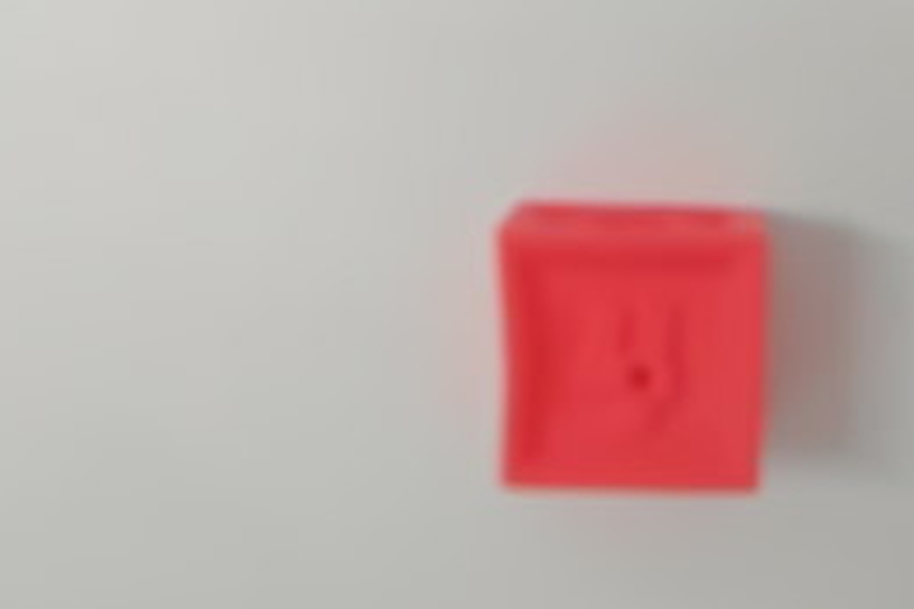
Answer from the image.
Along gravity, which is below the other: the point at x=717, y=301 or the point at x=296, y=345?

the point at x=296, y=345

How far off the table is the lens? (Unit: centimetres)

40.0 centimeters

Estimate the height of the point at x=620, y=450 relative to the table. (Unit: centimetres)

4.8 centimeters

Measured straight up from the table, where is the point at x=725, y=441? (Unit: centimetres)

4.6 centimeters

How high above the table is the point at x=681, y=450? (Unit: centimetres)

4.7 centimeters

